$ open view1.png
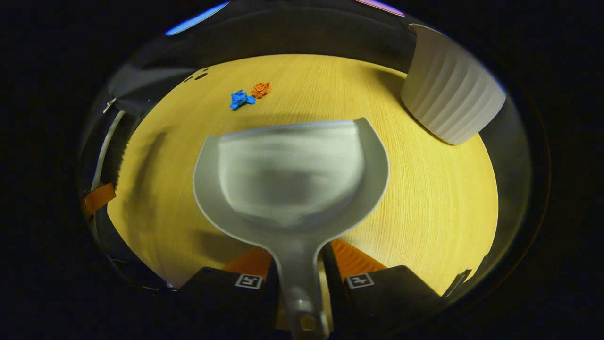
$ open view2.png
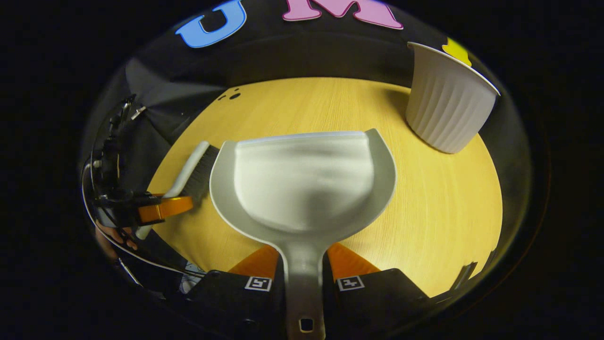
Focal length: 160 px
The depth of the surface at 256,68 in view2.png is 43.1 centimetres.
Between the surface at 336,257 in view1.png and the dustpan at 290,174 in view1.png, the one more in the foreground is the surface at 336,257 in view1.png.
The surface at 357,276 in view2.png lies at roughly 6.7 centimetres from the camera.
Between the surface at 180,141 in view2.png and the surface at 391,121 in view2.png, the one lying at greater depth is the surface at 180,141 in view2.png.
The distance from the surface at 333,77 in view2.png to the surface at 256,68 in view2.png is 30.3 centimetres.
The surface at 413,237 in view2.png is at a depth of 15.7 centimetres.
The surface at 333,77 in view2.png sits 43.2 centimetres from the camera.
